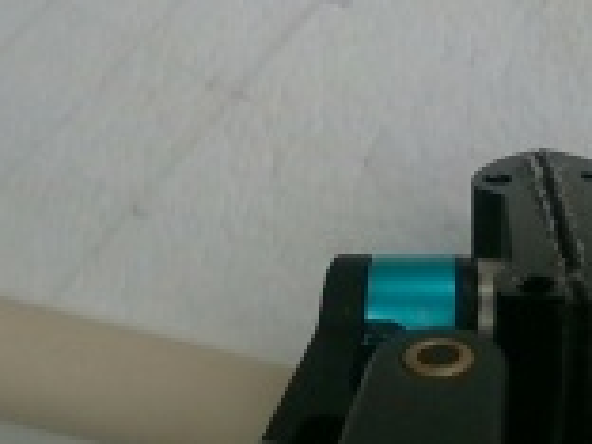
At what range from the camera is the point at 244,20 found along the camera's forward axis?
0.454ft

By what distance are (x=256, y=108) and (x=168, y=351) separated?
40 mm

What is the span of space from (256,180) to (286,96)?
0.015 m

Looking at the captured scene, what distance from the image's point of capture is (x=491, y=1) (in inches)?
5.17

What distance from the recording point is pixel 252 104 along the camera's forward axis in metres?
0.130

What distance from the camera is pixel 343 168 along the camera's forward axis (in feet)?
0.398

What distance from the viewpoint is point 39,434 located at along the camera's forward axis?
4.37 inches

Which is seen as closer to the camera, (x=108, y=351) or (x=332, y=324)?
(x=332, y=324)

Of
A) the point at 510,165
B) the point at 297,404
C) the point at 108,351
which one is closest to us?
the point at 297,404

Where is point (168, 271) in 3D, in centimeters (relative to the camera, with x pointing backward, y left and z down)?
(-11.9, 1.7, 0.7)

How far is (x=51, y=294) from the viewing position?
120 mm

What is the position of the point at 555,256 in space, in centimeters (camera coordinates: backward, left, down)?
(-7.6, -2.5, 0.3)

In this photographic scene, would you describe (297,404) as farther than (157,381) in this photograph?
No

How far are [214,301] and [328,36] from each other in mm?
47

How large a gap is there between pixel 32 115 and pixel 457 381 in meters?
0.094

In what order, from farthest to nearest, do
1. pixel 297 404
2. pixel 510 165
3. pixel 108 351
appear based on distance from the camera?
pixel 108 351, pixel 510 165, pixel 297 404

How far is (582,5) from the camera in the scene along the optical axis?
127mm

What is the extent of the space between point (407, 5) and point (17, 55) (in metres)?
0.064

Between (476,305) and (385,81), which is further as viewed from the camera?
(385,81)

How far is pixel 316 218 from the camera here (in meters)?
0.118

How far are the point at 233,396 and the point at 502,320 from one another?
3.6cm

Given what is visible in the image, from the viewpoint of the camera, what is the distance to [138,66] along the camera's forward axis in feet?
0.451

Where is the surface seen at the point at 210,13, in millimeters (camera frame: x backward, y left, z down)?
(-140, 13, -35)
